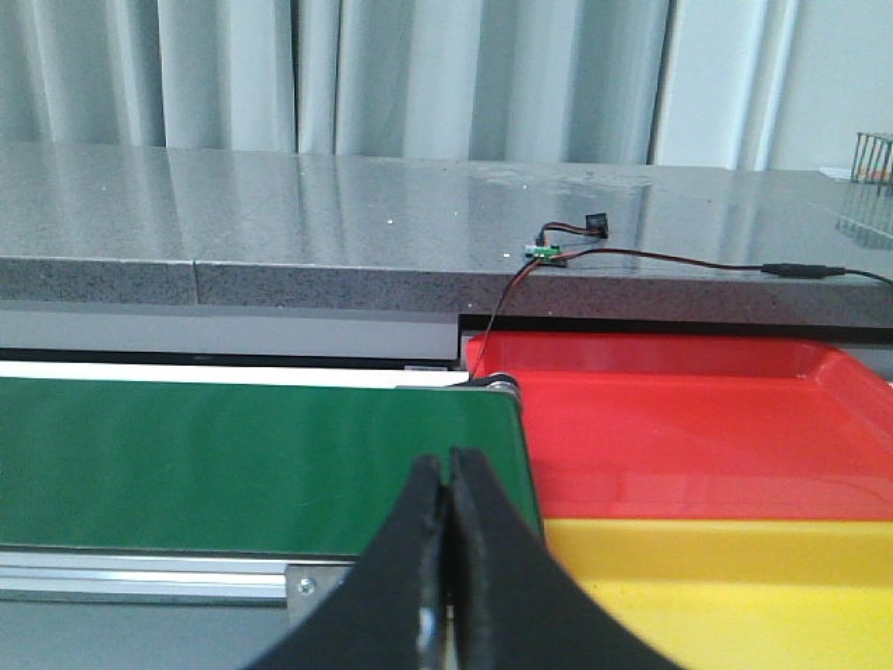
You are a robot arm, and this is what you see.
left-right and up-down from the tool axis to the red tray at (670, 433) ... right by 6 inches, then down by 8 inches
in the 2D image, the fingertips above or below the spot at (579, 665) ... above
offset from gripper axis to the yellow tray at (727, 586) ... right by 6 inches, then down by 8 inches
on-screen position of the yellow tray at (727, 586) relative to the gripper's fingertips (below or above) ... below
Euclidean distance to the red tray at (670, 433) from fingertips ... 17 inches
